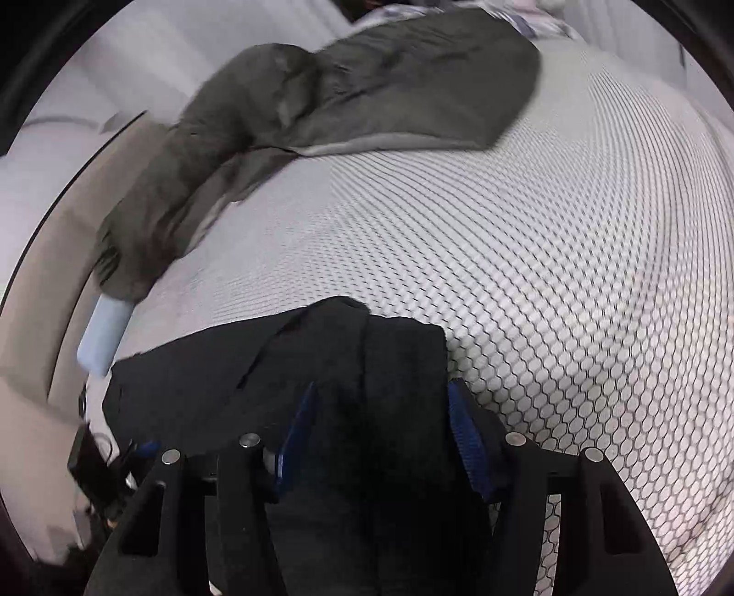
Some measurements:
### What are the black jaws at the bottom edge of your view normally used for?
Gripping and picking up objects

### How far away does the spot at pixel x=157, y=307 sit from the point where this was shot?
Roughly 22.7 inches.

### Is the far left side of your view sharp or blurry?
Blurry

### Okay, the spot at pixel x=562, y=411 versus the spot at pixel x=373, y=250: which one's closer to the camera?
The spot at pixel x=562, y=411, it seems.

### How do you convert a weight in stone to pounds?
Multiply the number of stone by 14 to get pounds.

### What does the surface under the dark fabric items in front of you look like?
It is a pale, whitish surface with a honeycomb-like pattern.

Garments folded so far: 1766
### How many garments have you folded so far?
1766 garments

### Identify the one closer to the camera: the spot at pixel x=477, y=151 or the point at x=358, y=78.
The spot at pixel x=477, y=151, by the look of it.

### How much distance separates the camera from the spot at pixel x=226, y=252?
Around 18.3 inches.

